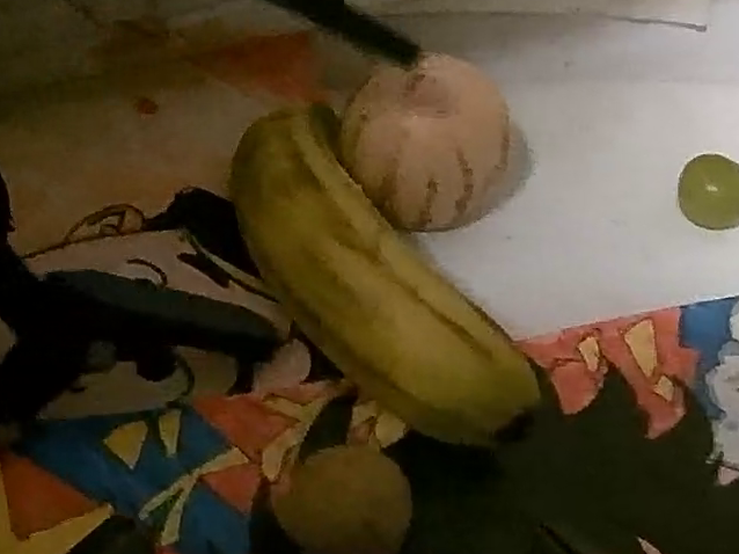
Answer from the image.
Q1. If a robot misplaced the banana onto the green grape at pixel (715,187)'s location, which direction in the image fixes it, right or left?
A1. left

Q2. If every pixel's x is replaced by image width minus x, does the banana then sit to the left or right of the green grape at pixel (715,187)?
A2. right

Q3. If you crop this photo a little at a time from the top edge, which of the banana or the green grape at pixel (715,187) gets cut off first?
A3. the green grape

